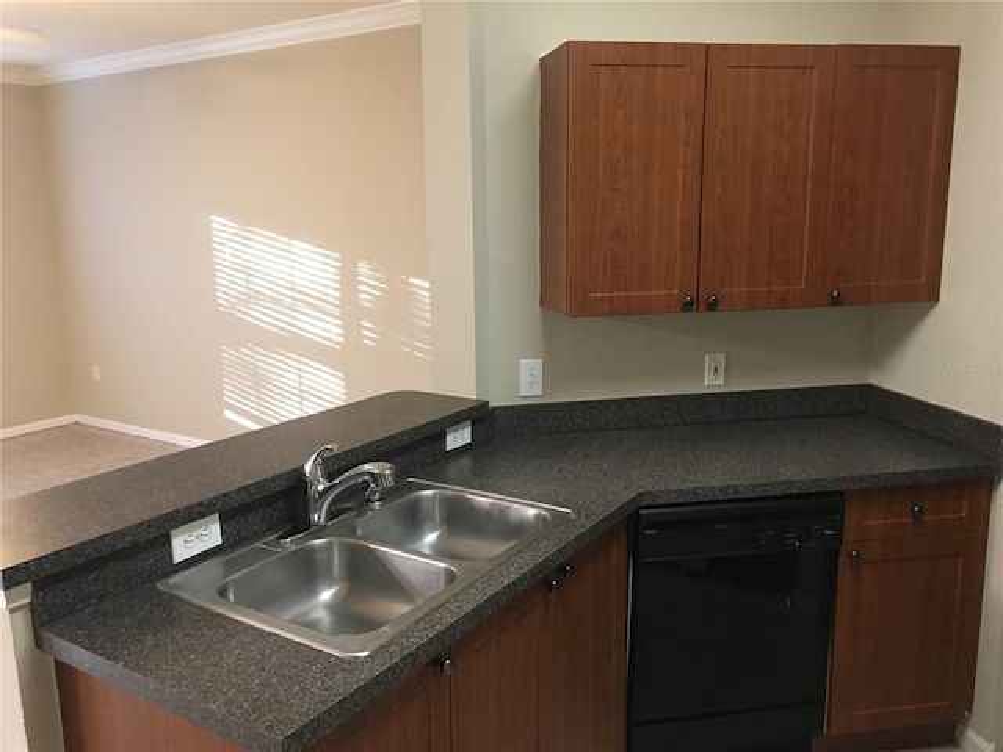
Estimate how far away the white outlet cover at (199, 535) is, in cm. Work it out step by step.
Opposite edges: (170, 548), (221, 528)
Physical size ≈ 11.5 cm
Apparent size = √((221 - 170)² + (548 - 528)²) = 55 px
Focal length ≈ 810 px
Distance from the camera = focal length · physical size / apparent size = 810 · 11.5 / 55 = 169.4 cm
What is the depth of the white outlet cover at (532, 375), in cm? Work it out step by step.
Opposite edges: (531, 358), (531, 397)
Physical size ≈ 13.2 cm
Apparent size = 397 - 358 = 39 px
Distance from the camera = focal length · physical size / apparent size = 810 · 13.2 / 39 = 274.2 cm
